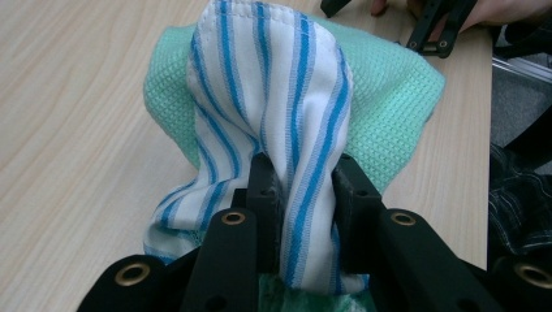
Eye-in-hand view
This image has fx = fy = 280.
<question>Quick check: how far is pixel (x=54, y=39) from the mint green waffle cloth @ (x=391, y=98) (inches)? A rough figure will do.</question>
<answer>about 11 in</answer>
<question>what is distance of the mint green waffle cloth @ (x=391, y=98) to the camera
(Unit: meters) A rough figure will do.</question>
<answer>about 0.11 m</answer>
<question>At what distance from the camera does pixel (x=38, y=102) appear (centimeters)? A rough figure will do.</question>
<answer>about 23 cm</answer>
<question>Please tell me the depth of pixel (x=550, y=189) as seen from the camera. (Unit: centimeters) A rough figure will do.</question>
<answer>about 34 cm</answer>
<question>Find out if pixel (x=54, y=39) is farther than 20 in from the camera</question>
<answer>no</answer>
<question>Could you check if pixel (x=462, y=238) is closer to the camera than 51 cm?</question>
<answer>yes</answer>
